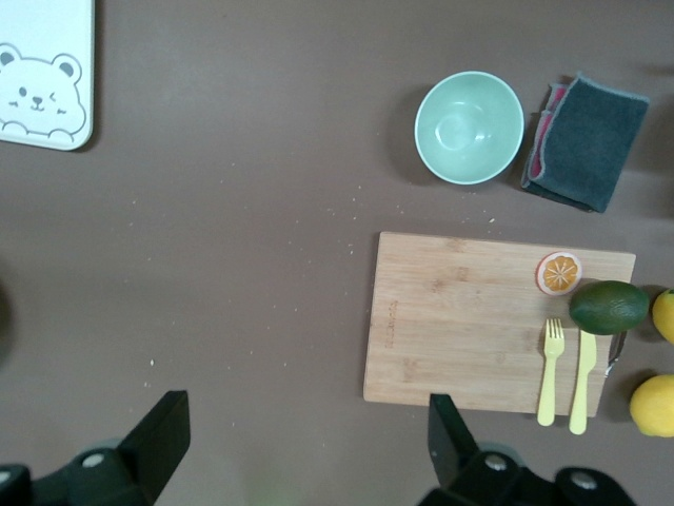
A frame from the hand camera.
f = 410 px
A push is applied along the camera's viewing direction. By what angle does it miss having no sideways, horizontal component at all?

12°

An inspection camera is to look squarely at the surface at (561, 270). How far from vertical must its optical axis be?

1°

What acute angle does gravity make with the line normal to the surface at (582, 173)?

17°

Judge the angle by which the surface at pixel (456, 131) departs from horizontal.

3°

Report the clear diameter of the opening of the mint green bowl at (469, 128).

0.109 m

